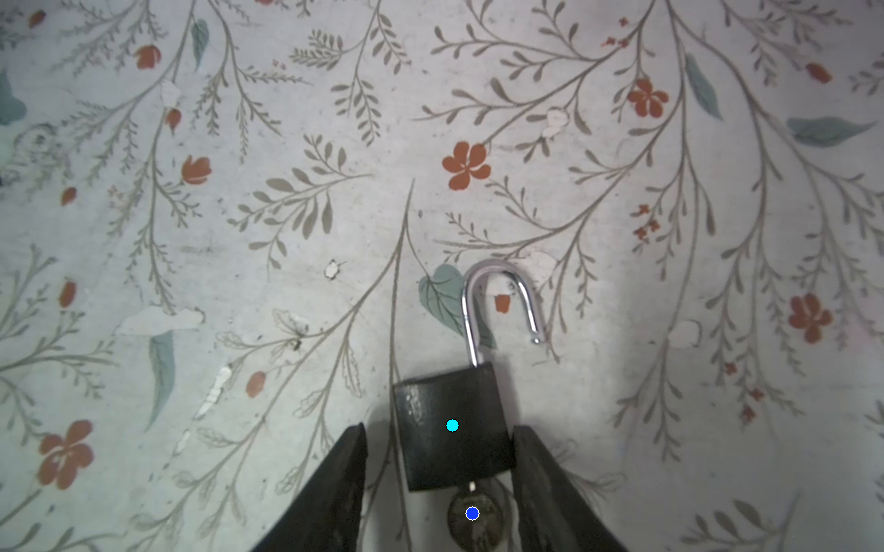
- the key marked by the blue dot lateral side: Right.
